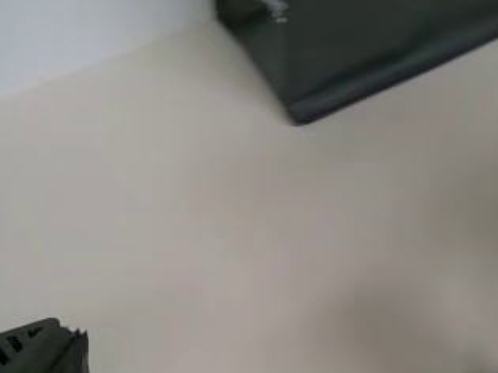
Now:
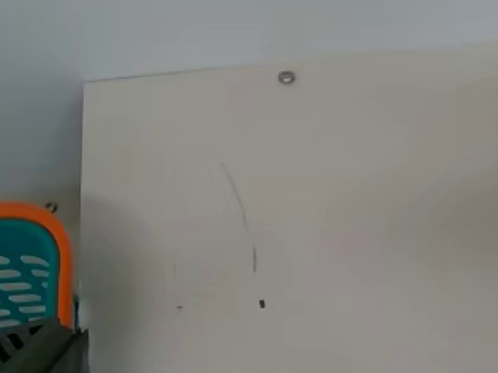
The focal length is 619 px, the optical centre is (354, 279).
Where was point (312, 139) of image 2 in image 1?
out of view
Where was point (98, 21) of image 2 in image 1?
out of view
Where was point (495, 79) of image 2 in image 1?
[71, 126]
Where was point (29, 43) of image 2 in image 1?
out of view
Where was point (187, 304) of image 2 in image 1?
out of view
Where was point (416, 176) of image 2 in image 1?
out of view
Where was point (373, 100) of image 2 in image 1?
out of view
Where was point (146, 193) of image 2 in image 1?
out of view
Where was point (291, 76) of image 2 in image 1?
out of view
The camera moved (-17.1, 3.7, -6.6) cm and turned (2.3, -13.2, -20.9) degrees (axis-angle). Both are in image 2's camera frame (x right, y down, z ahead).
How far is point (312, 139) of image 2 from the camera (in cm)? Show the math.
Match in image 1: out of view, so can't triangulate
Depth: about 49.9 cm
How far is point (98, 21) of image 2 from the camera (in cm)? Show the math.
Match in image 1: out of view, so can't triangulate
Depth: about 46.2 cm
